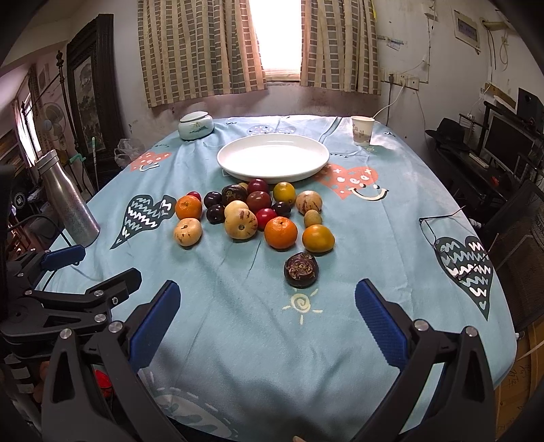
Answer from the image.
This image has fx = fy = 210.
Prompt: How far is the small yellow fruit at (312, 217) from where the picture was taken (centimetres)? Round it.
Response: 30 cm.

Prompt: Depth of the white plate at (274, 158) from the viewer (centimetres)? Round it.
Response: 49 cm.

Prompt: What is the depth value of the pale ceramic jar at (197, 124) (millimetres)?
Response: 654 mm.

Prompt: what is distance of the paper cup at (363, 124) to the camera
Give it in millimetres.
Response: 501 mm.

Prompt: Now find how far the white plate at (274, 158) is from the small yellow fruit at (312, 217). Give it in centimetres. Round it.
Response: 24 cm.

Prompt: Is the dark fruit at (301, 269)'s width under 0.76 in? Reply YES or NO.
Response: NO.

